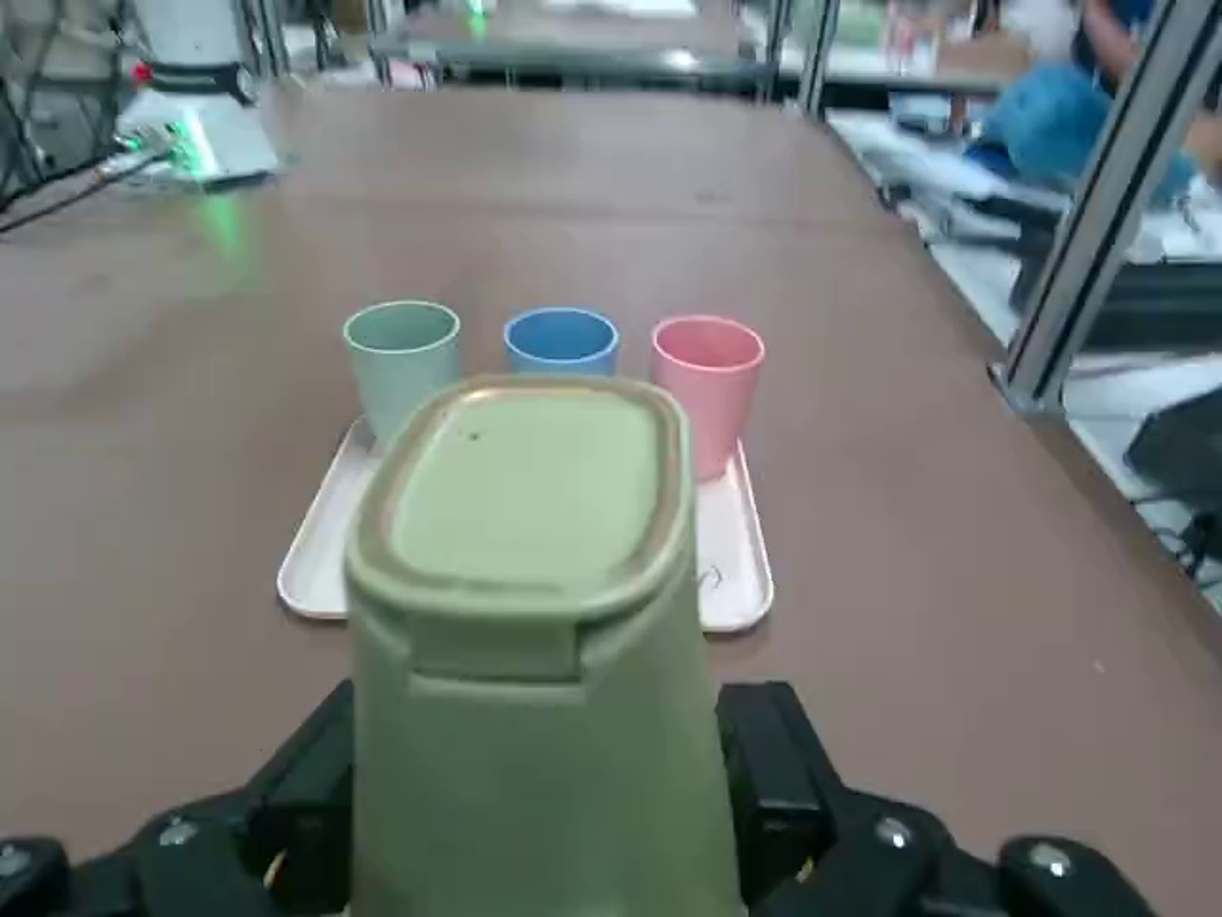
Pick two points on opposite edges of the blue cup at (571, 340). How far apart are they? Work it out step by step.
Actual size ≈ 7.9 cm
Endpoints: (504, 339), (617, 342)
Size in pixels = √((617 - 504)² + (342 - 339)²) = 113 px
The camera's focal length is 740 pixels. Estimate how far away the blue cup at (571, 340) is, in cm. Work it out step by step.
Distance = focal length × actual size / size in pixels = 740 × 7.9 / 113 = 51.7 cm
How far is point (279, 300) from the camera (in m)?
0.764
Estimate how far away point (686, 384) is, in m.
0.494
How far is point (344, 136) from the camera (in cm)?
127.5
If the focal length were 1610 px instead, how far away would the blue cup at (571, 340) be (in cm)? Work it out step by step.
Distance = focal length × actual size / size in pixels = 1610 × 7.9 / 113 = 112.6 cm
